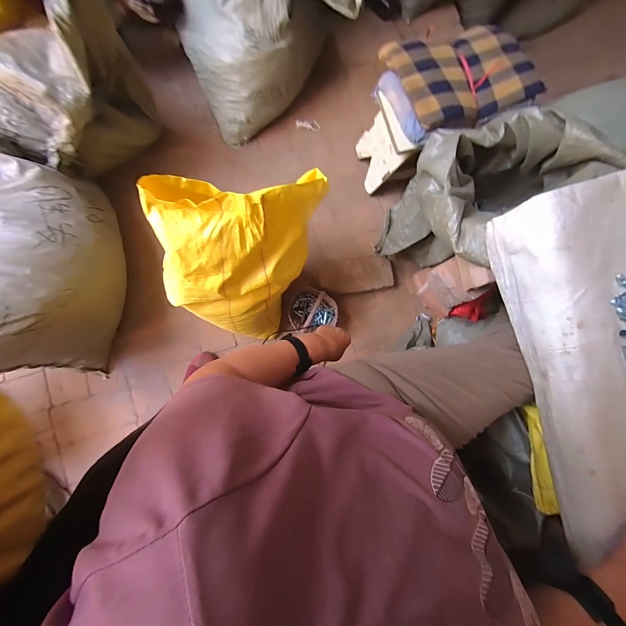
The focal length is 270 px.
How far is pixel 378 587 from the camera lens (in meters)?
0.169

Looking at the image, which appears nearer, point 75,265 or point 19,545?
point 19,545

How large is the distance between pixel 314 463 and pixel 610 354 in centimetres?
47.7

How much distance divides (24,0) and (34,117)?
11.49 inches

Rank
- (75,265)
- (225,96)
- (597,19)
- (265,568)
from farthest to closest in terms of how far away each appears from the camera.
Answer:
(597,19)
(225,96)
(75,265)
(265,568)

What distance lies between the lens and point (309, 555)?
0.158 metres

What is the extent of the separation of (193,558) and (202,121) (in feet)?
3.653

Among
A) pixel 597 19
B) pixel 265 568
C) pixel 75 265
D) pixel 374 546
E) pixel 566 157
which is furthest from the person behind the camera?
pixel 597 19

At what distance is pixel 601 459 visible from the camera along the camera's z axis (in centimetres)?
40.5

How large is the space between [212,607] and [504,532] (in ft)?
2.045

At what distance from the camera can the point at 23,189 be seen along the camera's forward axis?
0.642 m

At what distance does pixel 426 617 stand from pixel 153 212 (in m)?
0.541

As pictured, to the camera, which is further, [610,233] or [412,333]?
[412,333]

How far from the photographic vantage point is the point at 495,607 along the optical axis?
0.234m

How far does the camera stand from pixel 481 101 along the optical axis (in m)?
0.648

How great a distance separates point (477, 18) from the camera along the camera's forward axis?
0.965 metres

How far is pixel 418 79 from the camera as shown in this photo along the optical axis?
631mm

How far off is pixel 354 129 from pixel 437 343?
750mm

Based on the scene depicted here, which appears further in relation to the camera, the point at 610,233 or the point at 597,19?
the point at 597,19

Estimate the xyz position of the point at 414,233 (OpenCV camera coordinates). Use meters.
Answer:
(0.277, -0.217, 0.745)

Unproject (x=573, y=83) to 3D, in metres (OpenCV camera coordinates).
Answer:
(1.096, -0.966, 1.152)

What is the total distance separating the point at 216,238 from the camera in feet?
1.494

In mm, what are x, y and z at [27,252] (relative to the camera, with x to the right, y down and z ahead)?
(-615, -129, 588)
